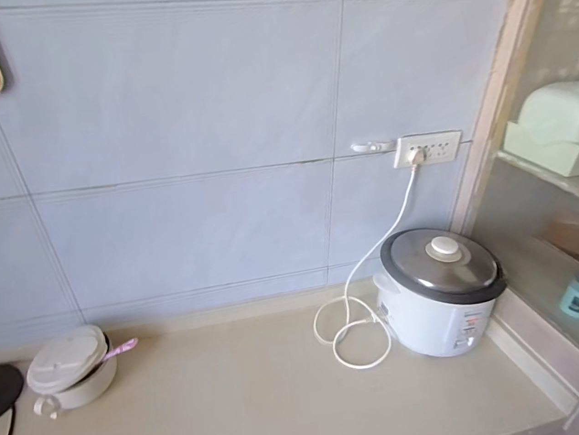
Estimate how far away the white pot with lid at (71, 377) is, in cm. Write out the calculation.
Opposite edges: (27, 385), (113, 346)
Actual size ≈ 19.9 cm
Size in pixels = √((113 - 27)² + (385 - 346)²) = 94 px
Focal length ≈ 340 px
Depth = focal length · actual size / size in pixels = 340 · 19.9 / 94 = 72.0 cm
